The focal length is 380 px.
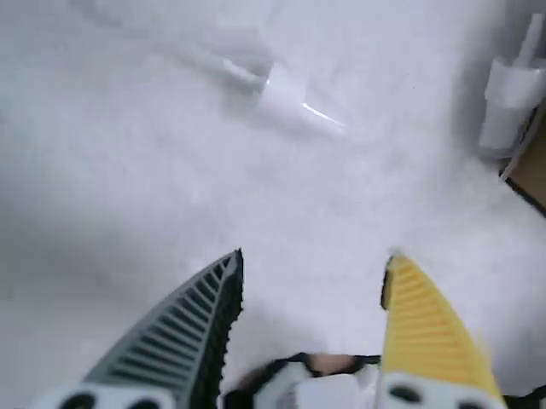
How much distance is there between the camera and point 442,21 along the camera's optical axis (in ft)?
0.53

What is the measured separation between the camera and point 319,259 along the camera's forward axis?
0.737 ft

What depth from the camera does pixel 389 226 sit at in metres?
0.21

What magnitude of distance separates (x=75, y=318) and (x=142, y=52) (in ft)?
0.56

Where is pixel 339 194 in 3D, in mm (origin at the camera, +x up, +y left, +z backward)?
(6, -35, -203)

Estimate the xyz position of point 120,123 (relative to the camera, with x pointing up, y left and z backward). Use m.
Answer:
(0.038, 0.071, -0.180)

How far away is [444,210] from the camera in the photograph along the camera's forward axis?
0.692 feet

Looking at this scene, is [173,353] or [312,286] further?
[312,286]

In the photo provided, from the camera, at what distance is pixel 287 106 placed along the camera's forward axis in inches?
7.03

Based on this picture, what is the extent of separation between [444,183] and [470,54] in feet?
0.21

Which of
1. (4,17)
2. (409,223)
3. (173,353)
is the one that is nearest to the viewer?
(173,353)

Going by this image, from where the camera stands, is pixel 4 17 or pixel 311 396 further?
pixel 311 396

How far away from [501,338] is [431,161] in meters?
0.15

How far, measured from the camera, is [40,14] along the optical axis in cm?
15.5

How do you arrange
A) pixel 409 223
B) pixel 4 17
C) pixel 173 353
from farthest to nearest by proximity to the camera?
pixel 409 223
pixel 4 17
pixel 173 353

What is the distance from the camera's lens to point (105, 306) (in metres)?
0.24

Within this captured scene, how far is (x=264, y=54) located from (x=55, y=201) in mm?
130

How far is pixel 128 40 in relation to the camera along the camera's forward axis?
16.2 centimetres

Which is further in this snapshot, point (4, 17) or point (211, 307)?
point (4, 17)

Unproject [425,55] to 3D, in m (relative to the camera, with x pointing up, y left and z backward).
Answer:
(0.065, -0.067, -0.169)

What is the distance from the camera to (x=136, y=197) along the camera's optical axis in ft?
0.66

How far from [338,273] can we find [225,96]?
12.1cm
